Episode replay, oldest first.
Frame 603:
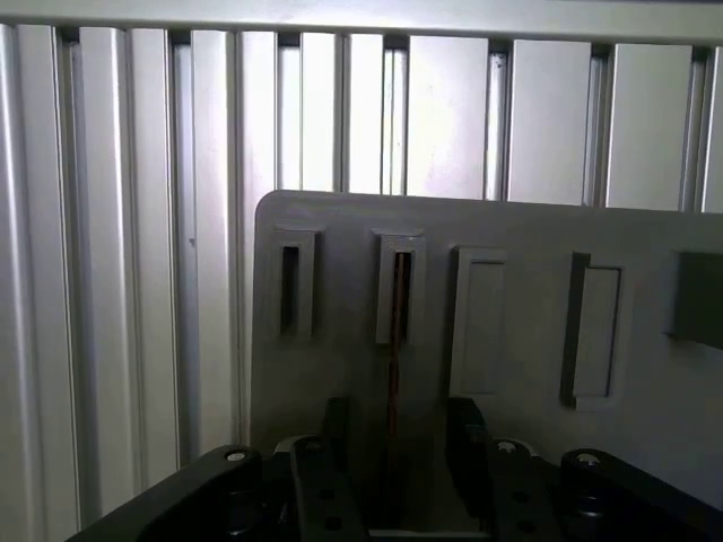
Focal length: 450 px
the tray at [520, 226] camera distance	6.4 inches.
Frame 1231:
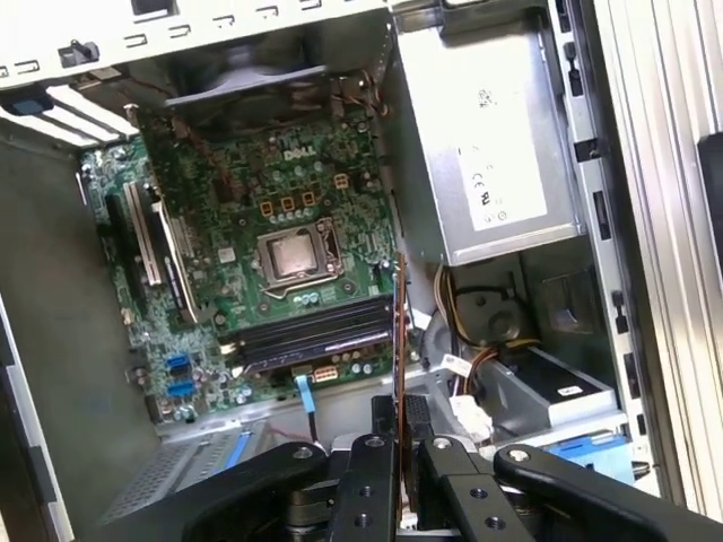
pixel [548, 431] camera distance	9.9 inches.
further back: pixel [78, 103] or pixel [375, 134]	Pixel [375, 134].
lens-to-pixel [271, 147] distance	14.6 inches.
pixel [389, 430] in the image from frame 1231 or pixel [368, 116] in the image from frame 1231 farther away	Pixel [368, 116] in the image from frame 1231.
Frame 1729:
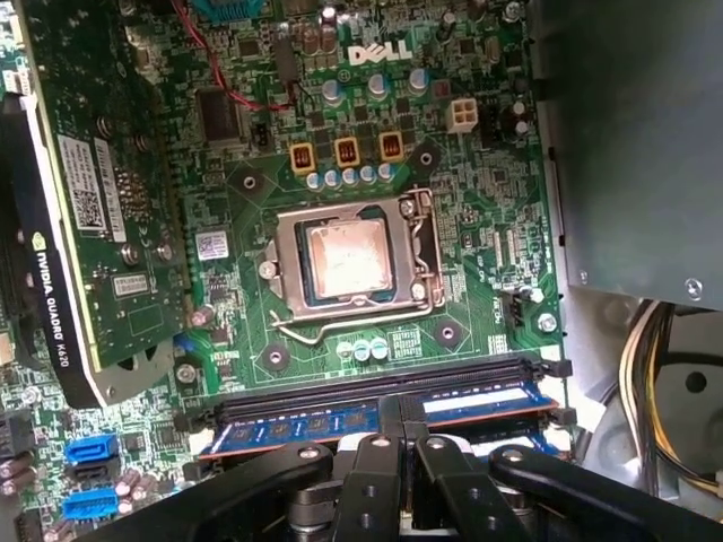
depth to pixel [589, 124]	6.6 inches.
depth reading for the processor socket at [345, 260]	7.3 inches.
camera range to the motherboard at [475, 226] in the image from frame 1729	7.5 inches.
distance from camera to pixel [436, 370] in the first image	6.6 inches.
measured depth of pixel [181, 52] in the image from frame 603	6.5 inches.
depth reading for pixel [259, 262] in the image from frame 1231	15.1 inches.
